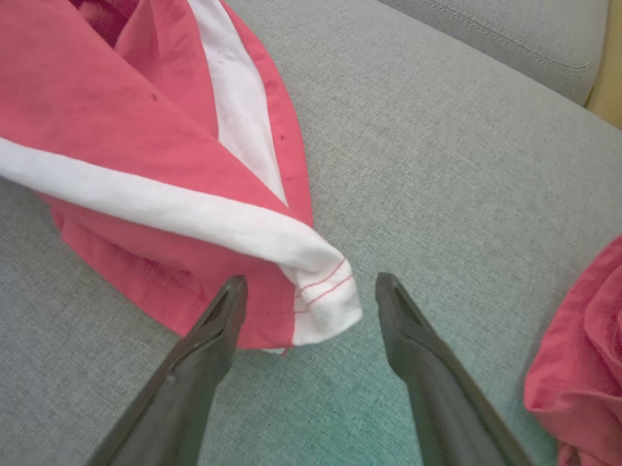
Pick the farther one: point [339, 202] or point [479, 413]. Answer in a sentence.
It would be point [339, 202].

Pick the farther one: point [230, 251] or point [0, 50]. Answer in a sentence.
It would be point [0, 50].

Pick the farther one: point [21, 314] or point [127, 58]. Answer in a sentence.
It would be point [127, 58].

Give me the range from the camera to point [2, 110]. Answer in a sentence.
I'd say 13.0 cm.

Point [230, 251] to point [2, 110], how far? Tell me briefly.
Just about 11.8 cm.

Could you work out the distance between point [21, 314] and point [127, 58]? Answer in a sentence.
They're about 12.4 cm apart.

